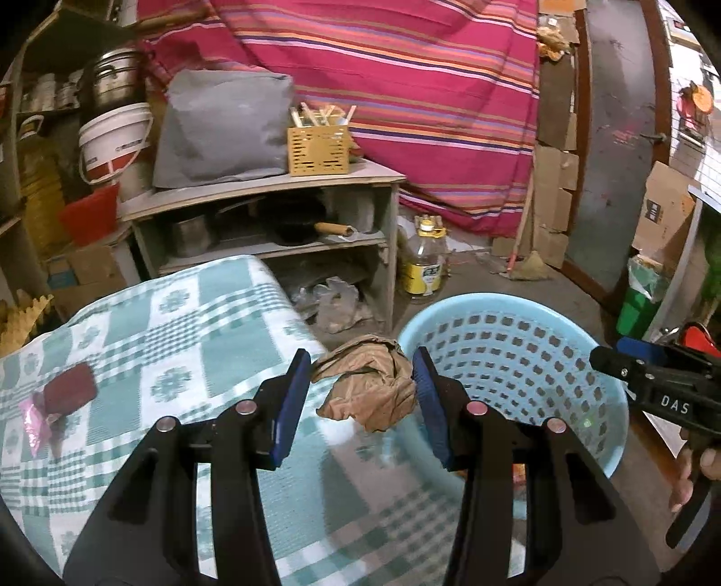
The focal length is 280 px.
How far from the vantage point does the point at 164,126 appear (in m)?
0.598

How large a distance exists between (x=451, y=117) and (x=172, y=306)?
117.2 cm

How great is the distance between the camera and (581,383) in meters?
0.232

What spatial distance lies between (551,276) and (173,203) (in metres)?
1.758

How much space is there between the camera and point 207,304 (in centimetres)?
32.1

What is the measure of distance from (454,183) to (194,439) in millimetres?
1285

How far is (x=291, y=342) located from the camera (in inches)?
10.49

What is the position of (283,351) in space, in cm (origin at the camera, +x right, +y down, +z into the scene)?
(-7.4, 6.2, 25.7)

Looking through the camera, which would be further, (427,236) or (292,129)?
(427,236)

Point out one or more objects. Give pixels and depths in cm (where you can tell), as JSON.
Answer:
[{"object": "green bin", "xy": [640, 307]}, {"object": "dark red packet", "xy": [70, 388]}, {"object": "checked tablecloth", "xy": [180, 325], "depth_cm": 28.9}, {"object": "light-blue perforated basket", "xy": [514, 311], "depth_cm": 30.2}, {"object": "crumpled brown paper", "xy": [370, 388], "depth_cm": 11.9}, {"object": "oil bottle", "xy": [426, 262], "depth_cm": 107.0}]

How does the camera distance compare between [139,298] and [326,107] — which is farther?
[326,107]

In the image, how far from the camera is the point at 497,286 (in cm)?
125.8

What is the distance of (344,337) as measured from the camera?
957mm

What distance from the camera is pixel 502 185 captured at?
1.224 metres

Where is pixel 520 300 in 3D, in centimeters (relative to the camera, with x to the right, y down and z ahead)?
(19.3, 1.7, 29.6)

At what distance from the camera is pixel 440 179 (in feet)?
3.660

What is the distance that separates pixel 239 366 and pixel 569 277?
172.2 cm

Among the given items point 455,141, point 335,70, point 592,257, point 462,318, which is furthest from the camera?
point 592,257
